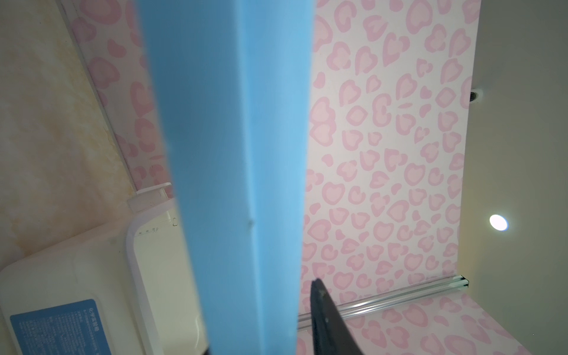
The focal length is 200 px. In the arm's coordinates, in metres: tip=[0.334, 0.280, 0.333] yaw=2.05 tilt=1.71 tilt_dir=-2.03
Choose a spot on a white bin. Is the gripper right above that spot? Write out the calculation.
White bin: pixel (113, 277)
Going straight down, the gripper lands: left of the image
Gap right in the image ≈ -0.016 m (as if seen from straight overhead; perspective puts the point's pixel right of the landing spot)
Gap up in the image ≈ 0.127 m
Image right, in the arm's axes = (cos(yaw), sin(yaw)) = (cos(2.05), sin(2.05)) = (-0.461, 0.887)
Image up, in the arm's axes = (-sin(yaw), cos(yaw)) = (-0.887, -0.461)
Move = gap right × image right + gap up × image up = -0.016 × (-0.461, 0.887) + 0.127 × (-0.887, -0.461) = (-0.105, -0.073) m
Goal = tip + move = (0.334, 0.280) + (-0.105, -0.073) = (0.229, 0.207) m
Length of the move = √((-0.105)² + (-0.073)²) = 0.128 m
Lined up (within 0.02 m)? 0.128 ≥ 0.02, so no
